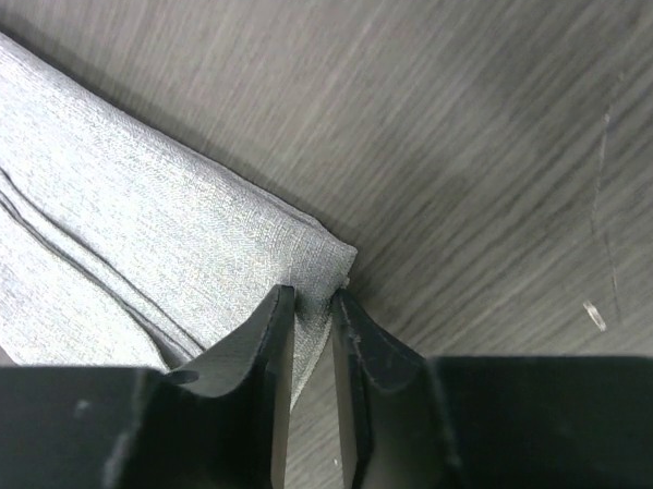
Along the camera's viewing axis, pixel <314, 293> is 14.8 cm out.
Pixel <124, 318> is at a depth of 19.1 cm.
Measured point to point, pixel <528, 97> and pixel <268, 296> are 9.4 cm apart.
